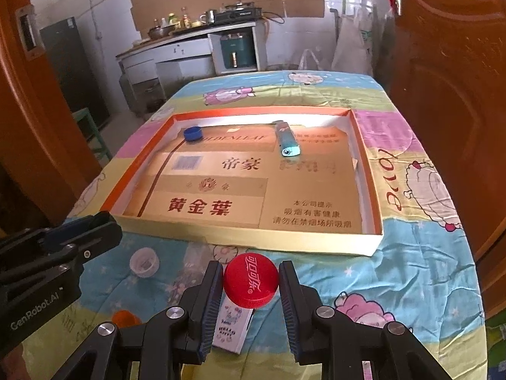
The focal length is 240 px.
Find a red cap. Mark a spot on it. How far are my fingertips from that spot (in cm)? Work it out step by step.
Where the fingertips would meet: at (254, 271), depth ≈ 12.9 cm
Red cap: at (251, 276), depth ≈ 11.9 cm
Ahead = object depth - fingertip depth = 11.9 - 12.9 = -1.0 cm
Right of the fingertips ≈ -0.2 cm
Down from the fingertips ≈ 0.0 cm
Distance = √(ahead² + right² + down²) = √((-1.0)² + (-0.2)² + 0.0²) = 1.0 cm
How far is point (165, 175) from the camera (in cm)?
29.9
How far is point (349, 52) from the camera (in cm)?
109.9
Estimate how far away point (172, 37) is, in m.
1.322
